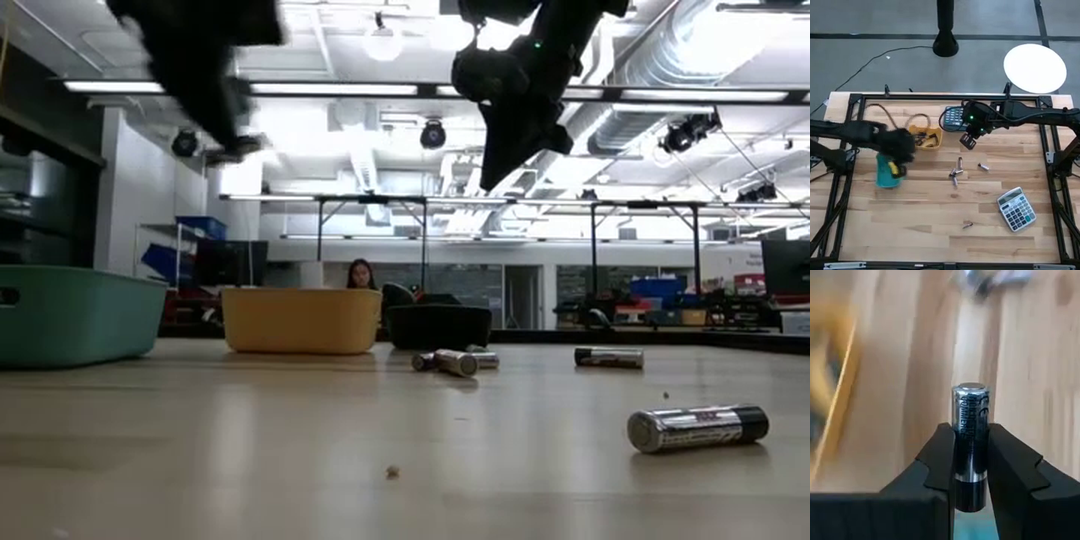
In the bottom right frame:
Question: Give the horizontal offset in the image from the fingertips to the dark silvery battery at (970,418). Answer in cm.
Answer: Left 0.3 centimetres

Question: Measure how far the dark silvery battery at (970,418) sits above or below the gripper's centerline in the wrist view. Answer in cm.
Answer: Up 1.5 centimetres

